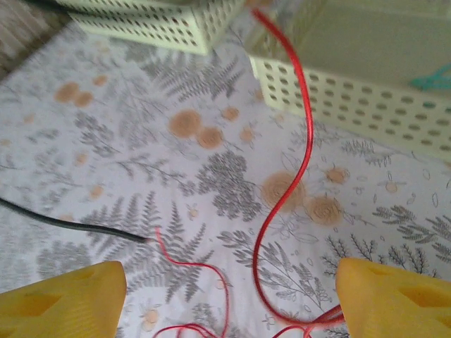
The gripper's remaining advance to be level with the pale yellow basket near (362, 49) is 28.4 cm.
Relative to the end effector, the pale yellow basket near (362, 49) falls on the right.
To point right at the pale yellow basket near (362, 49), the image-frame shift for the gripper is up.
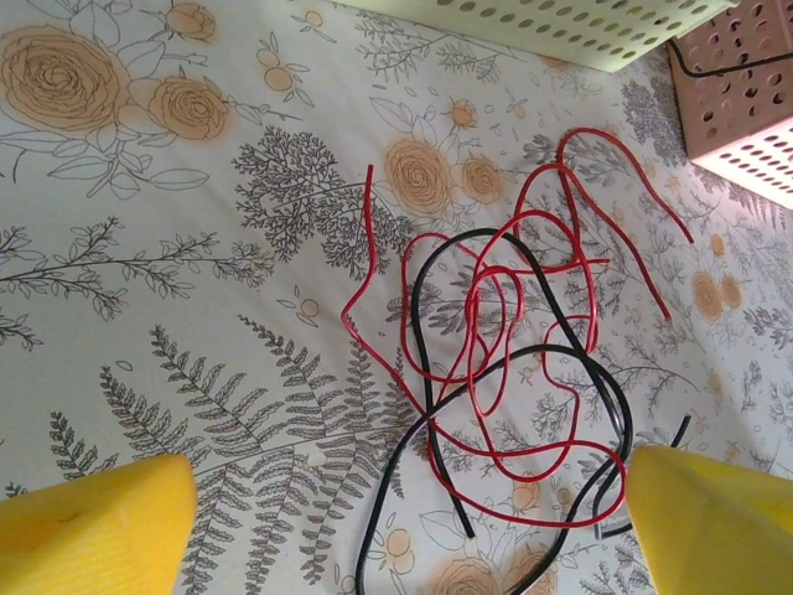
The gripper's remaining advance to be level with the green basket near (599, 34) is 27.2 cm.
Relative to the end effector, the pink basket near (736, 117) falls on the right.
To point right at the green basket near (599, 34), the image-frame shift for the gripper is up.
